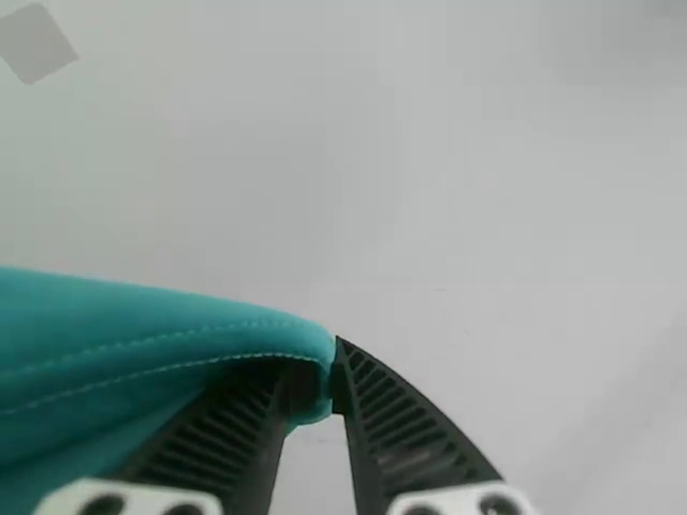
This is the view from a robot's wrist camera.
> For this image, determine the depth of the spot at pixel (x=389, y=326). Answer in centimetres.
It's roughly 64.4cm from the lens.
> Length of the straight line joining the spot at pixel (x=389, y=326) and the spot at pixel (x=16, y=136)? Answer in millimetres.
roughly 473mm
